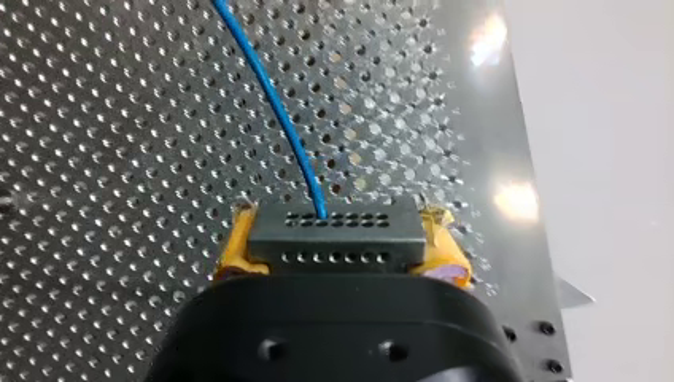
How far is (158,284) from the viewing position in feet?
1.295

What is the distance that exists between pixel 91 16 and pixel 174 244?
19.5cm

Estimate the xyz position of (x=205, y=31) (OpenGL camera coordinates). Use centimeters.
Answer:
(-10.7, 13.9, -38.6)

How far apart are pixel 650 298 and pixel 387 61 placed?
29.1 cm

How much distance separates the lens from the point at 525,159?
15.15 inches

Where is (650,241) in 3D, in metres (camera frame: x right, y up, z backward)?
(0.255, -0.030, -0.393)

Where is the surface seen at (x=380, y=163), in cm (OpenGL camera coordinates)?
(3.4, 3.3, -38.8)

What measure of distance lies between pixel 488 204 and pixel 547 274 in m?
0.073

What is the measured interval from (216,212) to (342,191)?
0.104 metres

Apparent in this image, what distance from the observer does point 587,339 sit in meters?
0.399

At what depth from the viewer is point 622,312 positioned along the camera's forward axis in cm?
39.7

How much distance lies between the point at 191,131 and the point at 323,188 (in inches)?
4.54

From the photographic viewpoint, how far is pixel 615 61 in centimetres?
38.8

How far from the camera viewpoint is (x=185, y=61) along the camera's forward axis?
38.3cm

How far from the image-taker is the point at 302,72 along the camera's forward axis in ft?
1.252

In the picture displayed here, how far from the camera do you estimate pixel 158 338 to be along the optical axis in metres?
0.393

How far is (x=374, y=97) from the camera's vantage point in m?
0.382

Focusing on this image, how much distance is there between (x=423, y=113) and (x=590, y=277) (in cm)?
19.2
